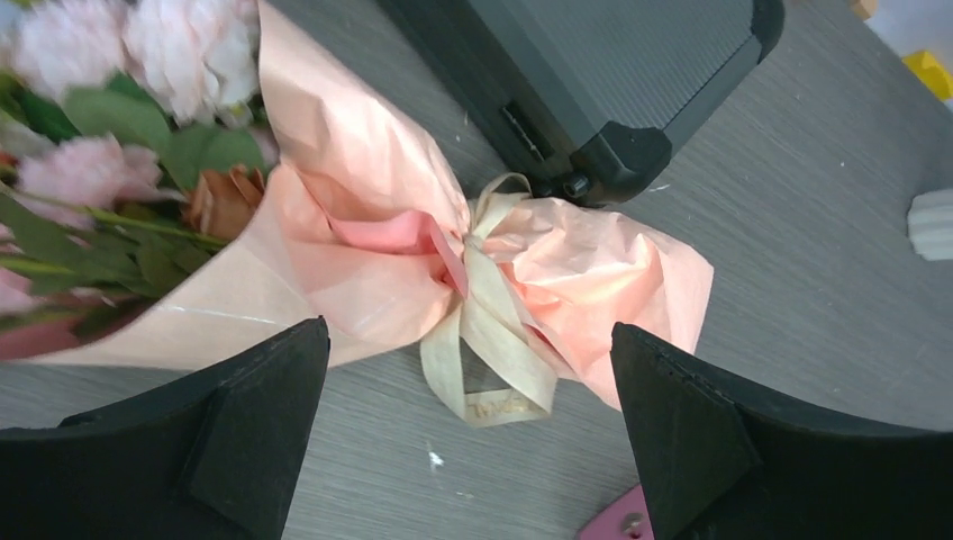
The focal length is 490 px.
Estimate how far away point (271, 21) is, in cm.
22.2
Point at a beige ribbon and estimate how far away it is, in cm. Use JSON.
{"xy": [484, 323], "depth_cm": 27.3}
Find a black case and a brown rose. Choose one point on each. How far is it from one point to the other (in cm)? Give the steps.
Black case: pixel (590, 81), depth: about 27.9 cm
Brown rose: pixel (223, 203), depth: about 21.6 cm
Offset across the image: about 19.6 cm
Depth offset = 27.9 - 21.6 = 6.3 cm
Distance = sqrt(offset across the image^2 + depth offset^2) = sqrt(19.6^2 + 6.3^2) = 20.6 cm
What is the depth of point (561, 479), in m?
0.377
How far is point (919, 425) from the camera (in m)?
0.567
